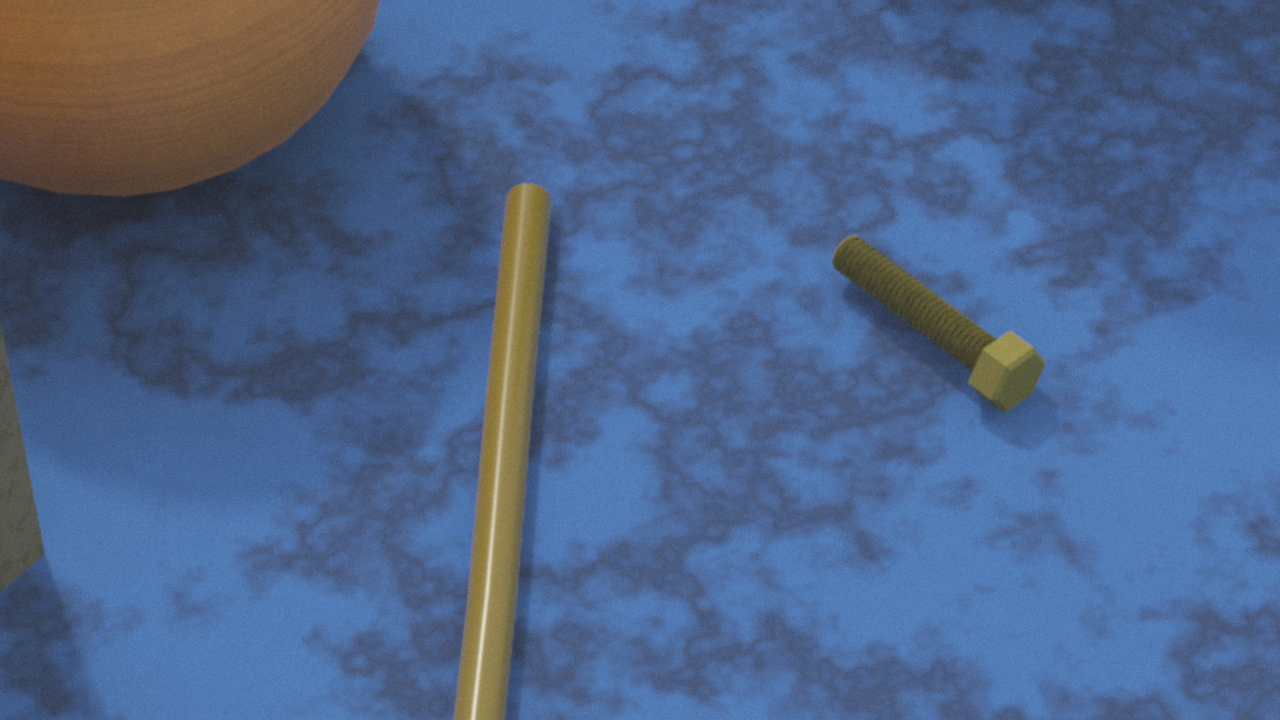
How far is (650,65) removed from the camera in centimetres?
63.6

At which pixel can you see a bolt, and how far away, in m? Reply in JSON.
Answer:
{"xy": [943, 324], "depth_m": 0.587}

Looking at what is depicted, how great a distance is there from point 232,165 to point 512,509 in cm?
7.2

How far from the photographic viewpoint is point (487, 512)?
0.566 meters

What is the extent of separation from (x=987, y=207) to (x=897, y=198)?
0.044ft

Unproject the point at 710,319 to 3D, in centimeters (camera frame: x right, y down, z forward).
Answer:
(1.0, -0.6, 59.9)

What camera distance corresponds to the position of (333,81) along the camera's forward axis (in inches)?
23.62

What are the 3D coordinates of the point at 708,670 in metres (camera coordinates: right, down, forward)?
(0.009, 0.041, 0.554)

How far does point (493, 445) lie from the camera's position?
1.883ft

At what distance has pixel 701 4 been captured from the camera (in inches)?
25.41

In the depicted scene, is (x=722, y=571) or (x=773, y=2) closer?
(x=722, y=571)

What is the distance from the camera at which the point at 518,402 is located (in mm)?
580

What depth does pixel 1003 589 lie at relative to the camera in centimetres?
56.2

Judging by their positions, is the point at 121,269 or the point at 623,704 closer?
the point at 623,704

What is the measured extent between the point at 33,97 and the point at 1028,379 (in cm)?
14.3

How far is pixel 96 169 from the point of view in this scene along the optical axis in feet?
1.929

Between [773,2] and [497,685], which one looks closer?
[497,685]

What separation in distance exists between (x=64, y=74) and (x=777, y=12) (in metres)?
0.123
